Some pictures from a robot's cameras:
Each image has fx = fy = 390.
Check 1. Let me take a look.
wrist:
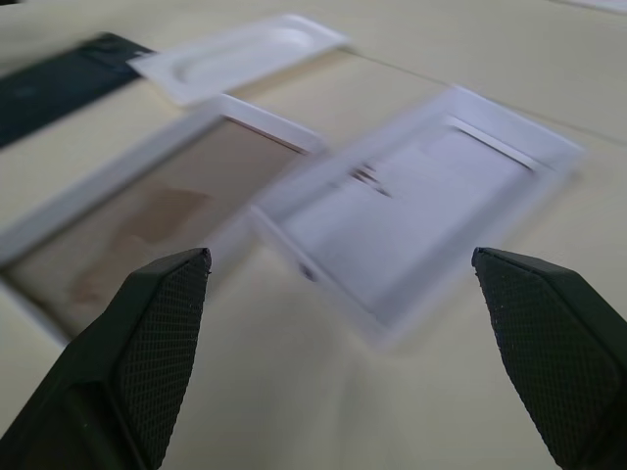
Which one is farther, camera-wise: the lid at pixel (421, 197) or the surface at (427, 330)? The lid at pixel (421, 197), it's more distant.
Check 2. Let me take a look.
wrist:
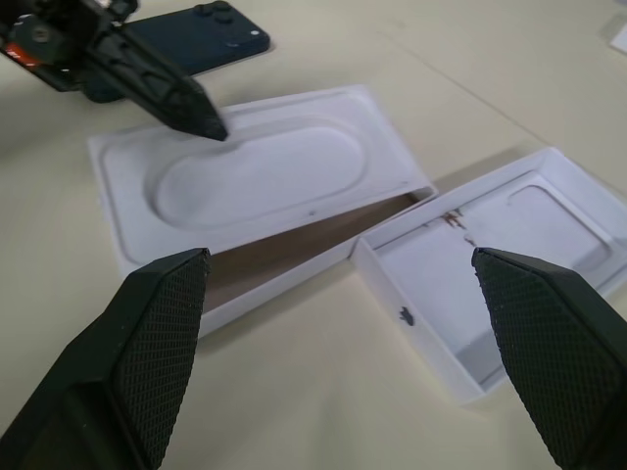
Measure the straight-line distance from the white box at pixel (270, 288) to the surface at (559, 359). Estimated: 5.5 inches.
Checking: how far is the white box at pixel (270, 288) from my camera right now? The depth is 7.6 inches.
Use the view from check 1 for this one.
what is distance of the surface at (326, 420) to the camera It's roughly 5.7 inches from the lens.
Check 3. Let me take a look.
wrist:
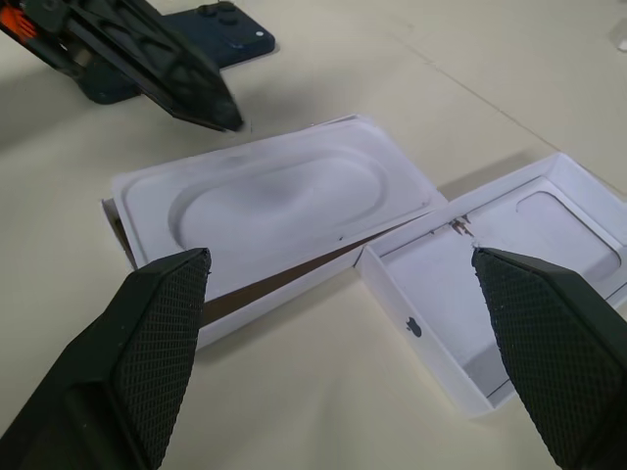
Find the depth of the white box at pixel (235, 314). Estimated at 6.9 inches.
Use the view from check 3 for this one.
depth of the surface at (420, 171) It's about 9.8 inches away.
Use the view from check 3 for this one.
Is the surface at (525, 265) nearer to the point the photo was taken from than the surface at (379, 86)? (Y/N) Y
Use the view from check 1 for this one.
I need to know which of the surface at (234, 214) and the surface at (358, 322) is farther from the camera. I'd go with the surface at (234, 214).
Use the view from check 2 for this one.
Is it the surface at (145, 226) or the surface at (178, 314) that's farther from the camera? I think the surface at (145, 226).
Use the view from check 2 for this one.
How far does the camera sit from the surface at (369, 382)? It's 7.1 inches away.
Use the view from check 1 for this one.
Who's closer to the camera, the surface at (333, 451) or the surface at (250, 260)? The surface at (333, 451) is nearer.
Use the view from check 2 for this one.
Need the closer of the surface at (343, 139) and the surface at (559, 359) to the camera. It's the surface at (559, 359).
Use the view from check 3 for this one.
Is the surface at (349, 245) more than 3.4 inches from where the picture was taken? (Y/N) Y
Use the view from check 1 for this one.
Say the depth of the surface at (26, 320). Depth: 7.1 inches.
